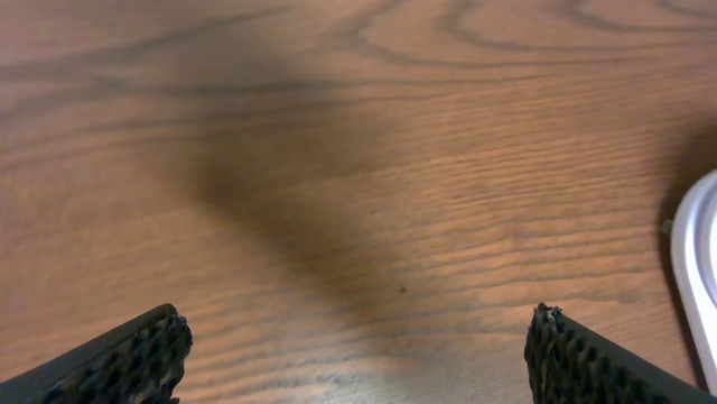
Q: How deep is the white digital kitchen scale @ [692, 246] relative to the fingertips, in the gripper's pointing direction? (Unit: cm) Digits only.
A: 15.3
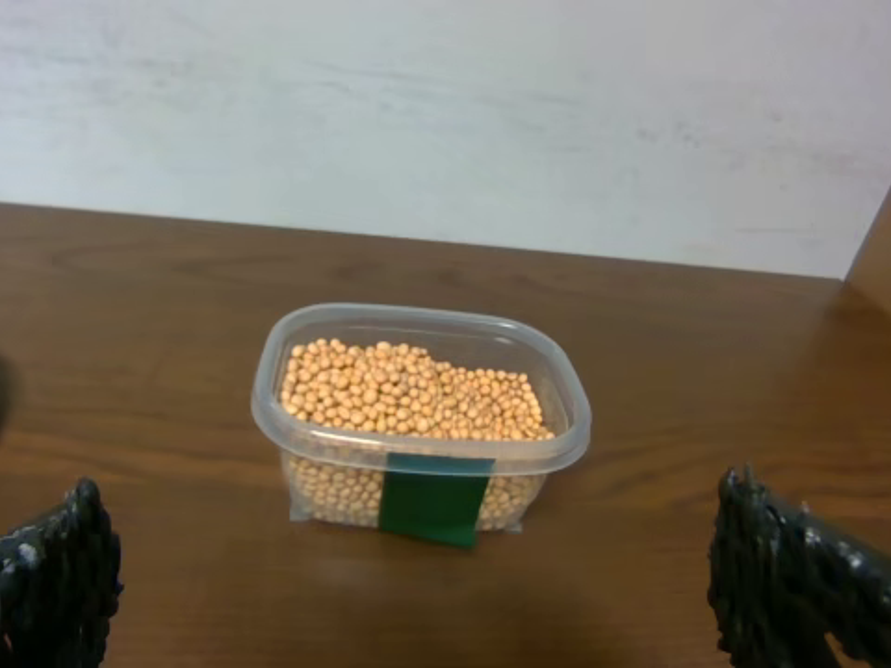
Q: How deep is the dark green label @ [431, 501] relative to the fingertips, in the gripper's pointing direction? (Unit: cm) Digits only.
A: 14.5
